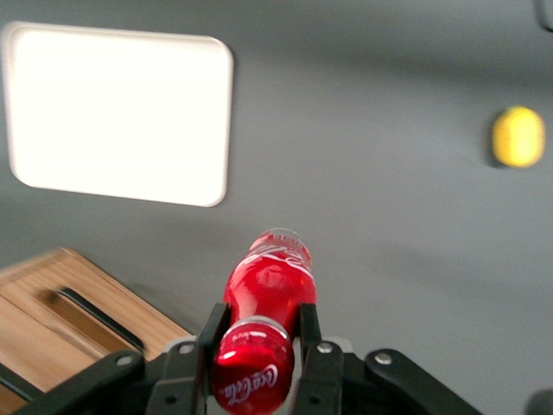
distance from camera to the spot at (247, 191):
56 centimetres
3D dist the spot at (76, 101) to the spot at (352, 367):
61 centimetres
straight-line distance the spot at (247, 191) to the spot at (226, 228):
7 centimetres
